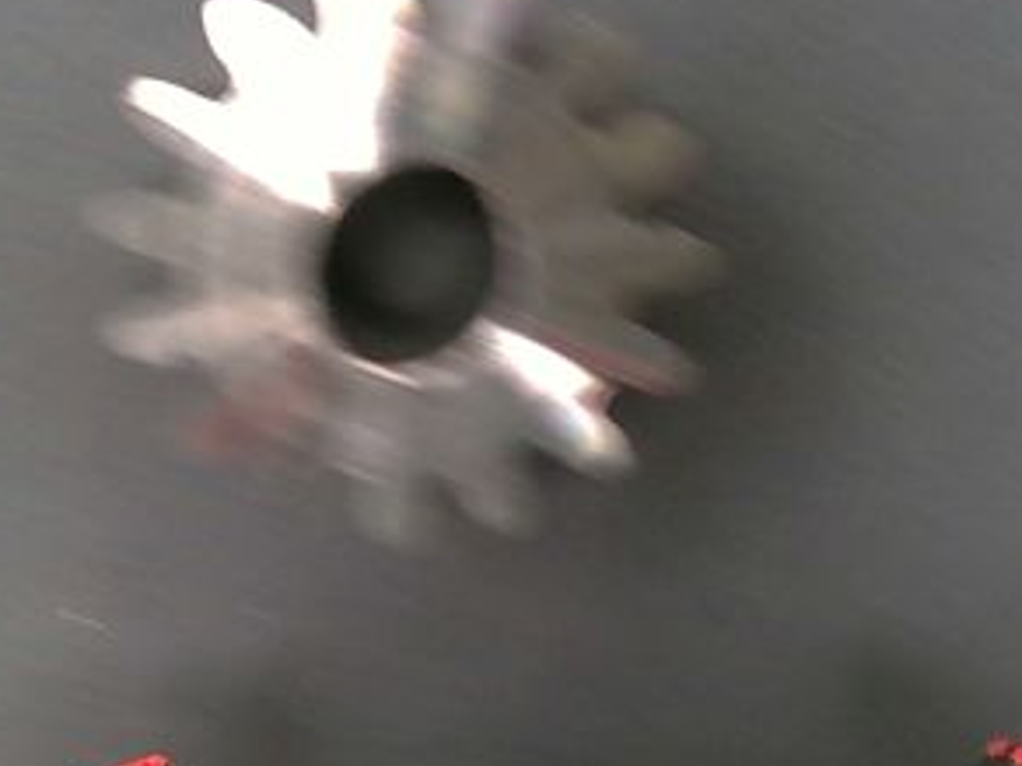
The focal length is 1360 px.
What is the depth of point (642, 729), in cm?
13.4
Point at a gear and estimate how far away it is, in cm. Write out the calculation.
Pixel: (411, 250)
Edge pixels: (165, 84), (662, 391)
Apparent span = sqrt((662 - 165)**2 + (391 - 84)**2) = 584 px
Real span ~ 5.0 cm
Distance from the camera = focal length * real span / apparent span = 1360 * 5.0 / 584 = 11.6 cm
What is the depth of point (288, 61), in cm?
10.8
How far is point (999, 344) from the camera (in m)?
0.125
